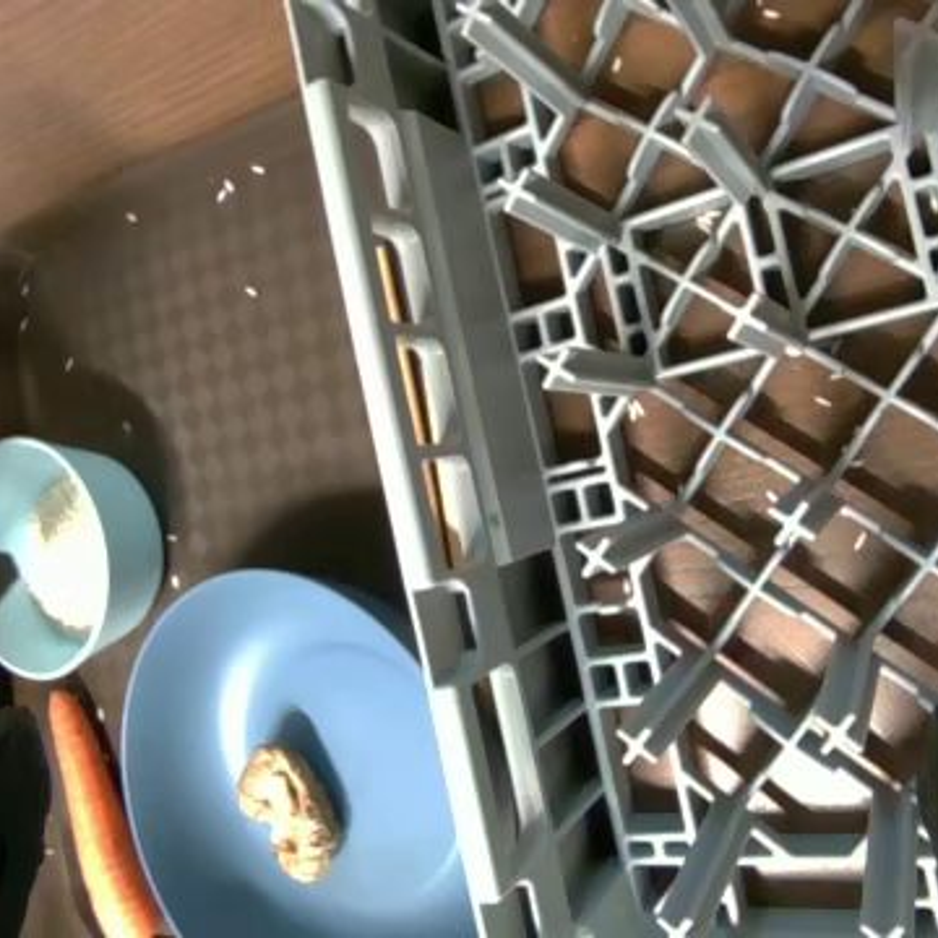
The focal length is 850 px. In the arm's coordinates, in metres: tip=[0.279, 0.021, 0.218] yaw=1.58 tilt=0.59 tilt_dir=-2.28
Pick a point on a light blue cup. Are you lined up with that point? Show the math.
Light blue cup: pixel (19, 467)
Spot straight below the gripper: (775, 541)
Error right in the image ~ -0.373 m
Error up in the image ~ 0.014 m
Image right, in the arm's axes = (cos(yaw), sin(yaw)) = (cos(1.58), sin(1.58)) = (-0.009, 1.000)
Image up, in the arm's axes = (-sin(yaw), cos(yaw)) = (-1.000, -0.009)
Move = error right * image right + error up * image up = -0.373 * (-0.009, 1.000) + 0.014 * (-1.000, -0.009) = (-0.011, -0.373) m
Target = tip + move = (0.279, 0.021) + (-0.011, -0.373) = (0.268, -0.352) m
Distance to move = sqrt((-0.011)**2 + (-0.373)**2) = 0.373 m
Lined up (within 0.02 m)? 0.373 >= 0.02, so no
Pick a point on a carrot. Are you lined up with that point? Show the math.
Carrot: pixel (113, 874)
Spot straight below the gripper: (775, 541)
Error right in the image ~ -0.325 m
Error up in the image ~ -0.197 m
Image right, in the arm's axes = (cos(yaw), sin(yaw)) = (cos(1.58), sin(1.58)) = (-0.009, 1.000)
Image up, in the arm's axes = (-sin(yaw), cos(yaw)) = (-1.000, -0.009)
Move = error right * image right + error up * image up = -0.325 * (-0.009, 1.000) + (-0.197) * (-1.000, -0.009) = (0.200, -0.323) m
Target = tip + move = (0.279, 0.021) + (0.200, -0.323) = (0.479, -0.302) m
Distance to move = sqrt(0.200**2 + (-0.323)**2) = 0.380 m
Lined up (within 0.02 m)? 0.380 >= 0.02, so no
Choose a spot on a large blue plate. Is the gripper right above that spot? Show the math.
Large blue plate: pixel (274, 665)
Spot straight below the gripper: (775, 541)
Error right in the image ~ -0.222 m
Error up in the image ~ -0.074 m
Image right, in the arm's axes = (cos(yaw), sin(yaw)) = (cos(1.58), sin(1.58)) = (-0.009, 1.000)
Image up, in the arm's axes = (-sin(yaw), cos(yaw)) = (-1.000, -0.009)
Move = error right * image right + error up * image up = -0.222 * (-0.009, 1.000) + (-0.074) * (-1.000, -0.009) = (0.076, -0.221) m
Target = tip + move = (0.279, 0.021) + (0.076, -0.221) = (0.355, -0.200) m
Distance to move = sqrt(0.076**2 + (-0.221)**2) = 0.234 m
Lined up (within 0.02 m)? 0.234 >= 0.02, so no
